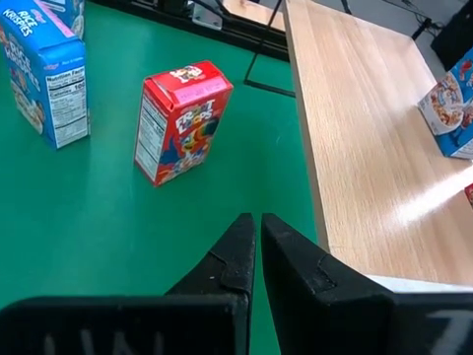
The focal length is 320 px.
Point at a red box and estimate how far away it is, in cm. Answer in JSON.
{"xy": [186, 93], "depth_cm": 27.0}
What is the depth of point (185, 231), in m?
0.33
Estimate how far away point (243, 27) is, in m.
0.57
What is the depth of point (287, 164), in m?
0.43
